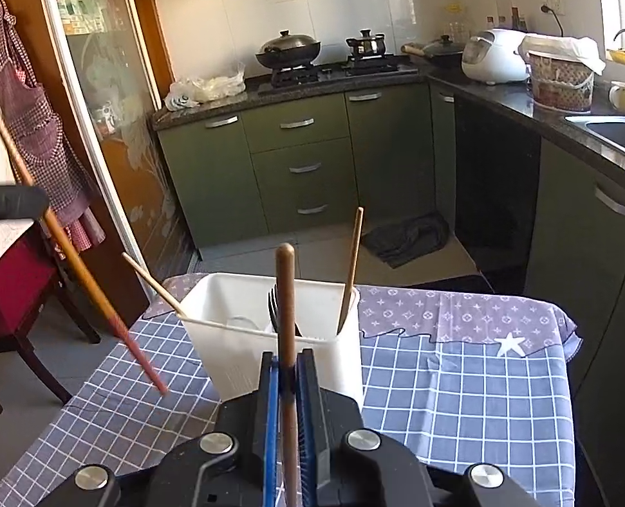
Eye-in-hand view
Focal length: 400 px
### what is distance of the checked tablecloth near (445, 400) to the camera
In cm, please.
about 37.5 centimeters

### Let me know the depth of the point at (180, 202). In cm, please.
about 188.9 centimeters

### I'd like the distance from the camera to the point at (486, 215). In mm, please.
about 1394 millimeters

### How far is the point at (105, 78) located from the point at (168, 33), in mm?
about 816 millimeters

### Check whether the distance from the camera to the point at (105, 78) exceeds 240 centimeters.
no

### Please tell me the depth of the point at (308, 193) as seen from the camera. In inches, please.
about 75.7 inches

